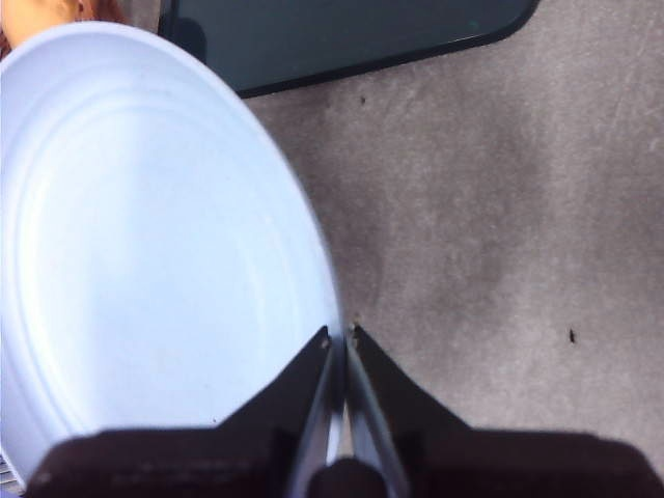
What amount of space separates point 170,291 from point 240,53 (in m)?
0.204

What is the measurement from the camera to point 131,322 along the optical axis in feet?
0.631

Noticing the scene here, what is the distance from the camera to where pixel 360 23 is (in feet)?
0.910

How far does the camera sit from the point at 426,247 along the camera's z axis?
0.244 meters

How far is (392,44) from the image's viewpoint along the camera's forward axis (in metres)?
0.265

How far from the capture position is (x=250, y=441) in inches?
2.22

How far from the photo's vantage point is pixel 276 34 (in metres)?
0.307

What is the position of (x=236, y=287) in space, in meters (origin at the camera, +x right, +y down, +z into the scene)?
(-0.038, 0.015, 0.169)

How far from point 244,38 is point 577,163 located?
22.8 centimetres

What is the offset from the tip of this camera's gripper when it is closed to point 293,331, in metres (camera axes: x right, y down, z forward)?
(-0.017, -0.001, 0.035)

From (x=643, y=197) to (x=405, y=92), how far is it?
5.12 inches

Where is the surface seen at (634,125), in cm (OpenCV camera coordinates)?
(13.1, -5.5, 20.9)

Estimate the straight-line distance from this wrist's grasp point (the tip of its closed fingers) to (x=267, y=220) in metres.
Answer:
0.058

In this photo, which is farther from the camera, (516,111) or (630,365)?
(516,111)

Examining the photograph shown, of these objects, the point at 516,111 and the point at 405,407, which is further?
the point at 516,111

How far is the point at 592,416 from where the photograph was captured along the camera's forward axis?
19.9cm

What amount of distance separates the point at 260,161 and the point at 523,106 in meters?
0.148

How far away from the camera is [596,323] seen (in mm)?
203

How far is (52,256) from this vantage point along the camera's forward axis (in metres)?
0.203

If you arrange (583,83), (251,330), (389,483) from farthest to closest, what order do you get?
(583,83), (251,330), (389,483)

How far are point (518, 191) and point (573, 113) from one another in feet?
0.142

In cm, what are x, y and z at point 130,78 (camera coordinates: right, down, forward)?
(-7.3, -5.9, 16.2)

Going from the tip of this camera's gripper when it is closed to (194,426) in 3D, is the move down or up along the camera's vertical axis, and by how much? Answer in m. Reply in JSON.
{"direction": "down", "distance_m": 0.040}

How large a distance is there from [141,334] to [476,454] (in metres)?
0.167

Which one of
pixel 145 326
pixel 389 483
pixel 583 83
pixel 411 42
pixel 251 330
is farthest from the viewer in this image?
pixel 411 42

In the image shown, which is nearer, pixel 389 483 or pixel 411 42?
pixel 389 483

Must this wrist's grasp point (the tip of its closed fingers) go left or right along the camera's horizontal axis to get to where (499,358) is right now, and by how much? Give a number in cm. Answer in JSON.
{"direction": "right", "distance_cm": 7.3}
